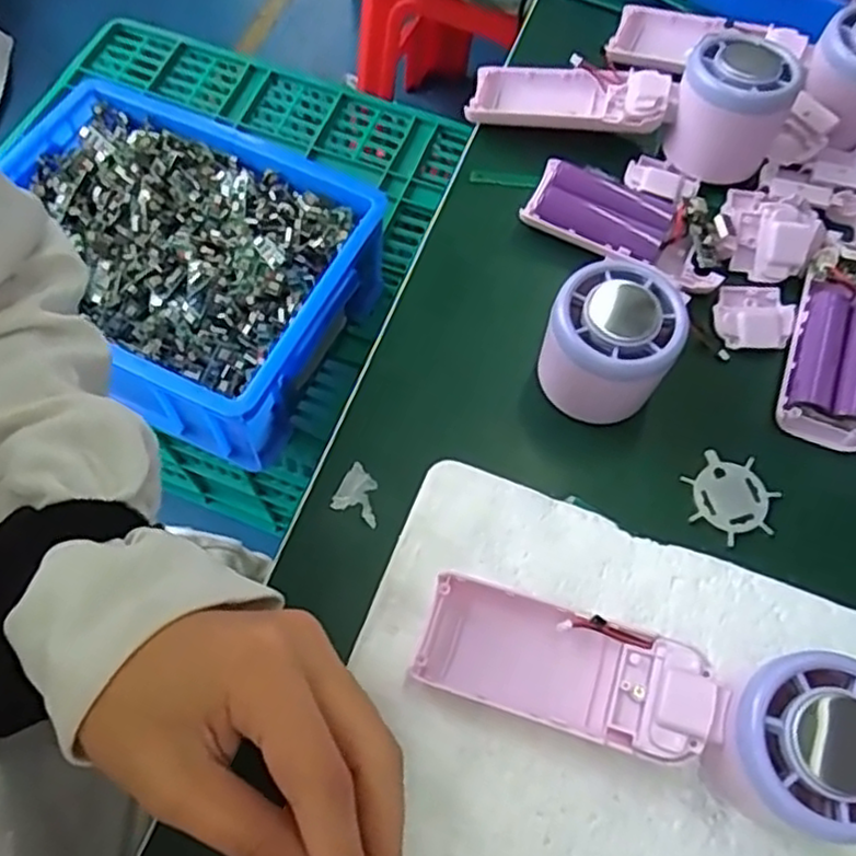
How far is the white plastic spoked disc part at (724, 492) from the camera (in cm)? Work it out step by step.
Edges: (692, 495), (781, 495)
Actual size ≈ 4.0 cm
Size in pixels = 781 - 692 = 89 px
Focal length ≈ 750 px
Depth = focal length · actual size / size in pixels = 750 · 4.0 / 89 = 33.7 cm
